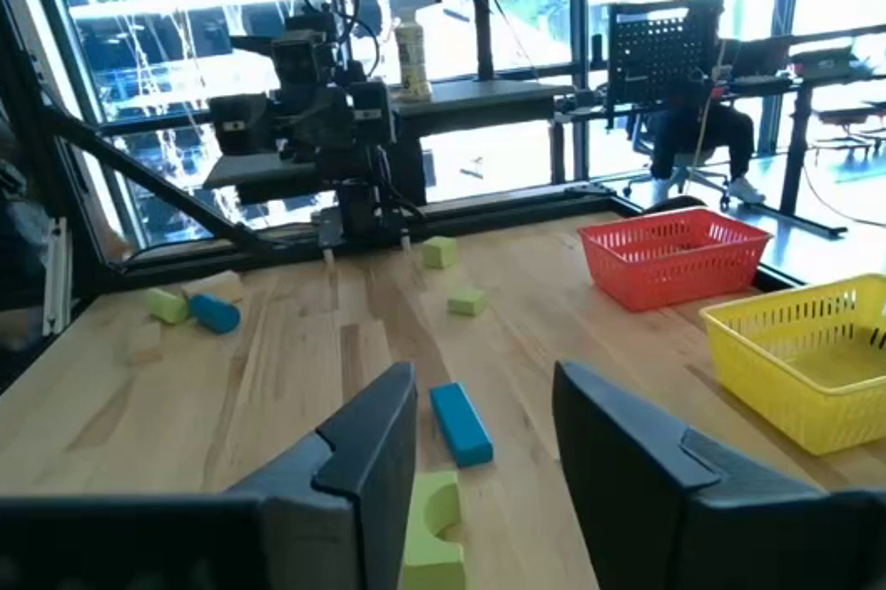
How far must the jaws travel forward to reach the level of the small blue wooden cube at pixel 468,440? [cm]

20cm

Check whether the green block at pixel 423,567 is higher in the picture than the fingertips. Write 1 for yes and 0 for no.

0

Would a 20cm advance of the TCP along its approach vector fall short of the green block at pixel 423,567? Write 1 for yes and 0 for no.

0

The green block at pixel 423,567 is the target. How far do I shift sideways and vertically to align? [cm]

left 2cm; down 15cm

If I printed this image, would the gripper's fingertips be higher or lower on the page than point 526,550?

higher

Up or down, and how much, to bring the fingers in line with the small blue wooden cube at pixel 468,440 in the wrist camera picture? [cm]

down 16cm

